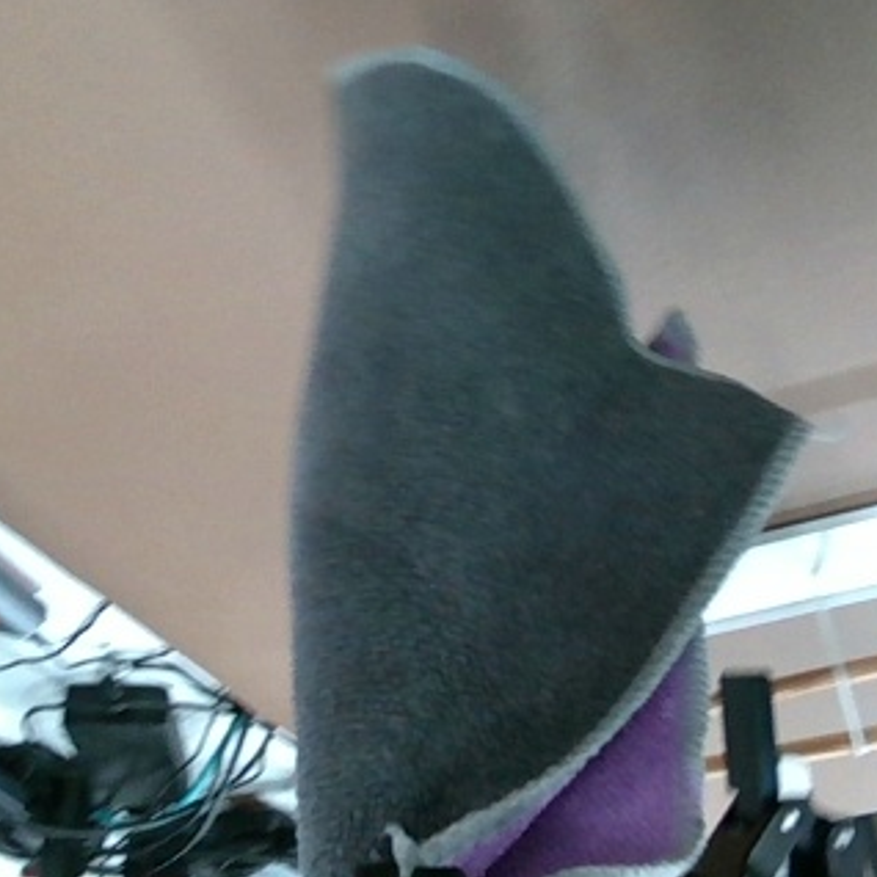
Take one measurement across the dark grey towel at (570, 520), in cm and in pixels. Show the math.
Real size ≈ 8.5 cm
Edge pixels: (297, 490), (749, 541)
Size in the image = √((749 - 297)² + (541 - 490)²) = 455 px
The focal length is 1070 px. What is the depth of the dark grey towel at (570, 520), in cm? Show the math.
Distance from the camera = focal length · real size / size in the image = 1070 · 8.5 / 455 = 20.0 cm
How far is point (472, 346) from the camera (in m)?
0.219
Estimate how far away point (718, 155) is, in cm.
44.2
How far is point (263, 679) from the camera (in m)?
0.770
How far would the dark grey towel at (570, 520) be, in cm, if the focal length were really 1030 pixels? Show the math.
Distance from the camera = focal length · real size / size in the image = 1030 · 8.5 / 455 = 19.2 cm
